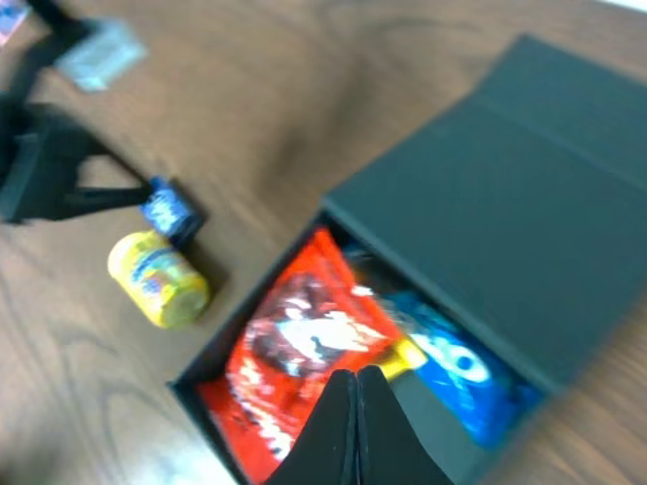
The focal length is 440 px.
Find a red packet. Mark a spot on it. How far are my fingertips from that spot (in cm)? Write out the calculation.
Where the fingertips would meet: pixel (349, 400), depth ~ 9.5 cm
Red packet: pixel (320, 330), depth ~ 29.7 cm
Ahead = object depth - fingertip depth = 29.7 - 9.5 = 20.2 cm
Right of the fingertips ~ -2.0 cm
Down from the fingertips ~ 2.7 cm
Distance = sqrt(ahead**2 + right**2 + down**2) = sqrt(20.2**2 + (-2.0)**2 + 2.7**2) = 20.5 cm
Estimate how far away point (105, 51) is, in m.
0.267
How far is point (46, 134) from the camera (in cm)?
24.2
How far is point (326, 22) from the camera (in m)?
0.484
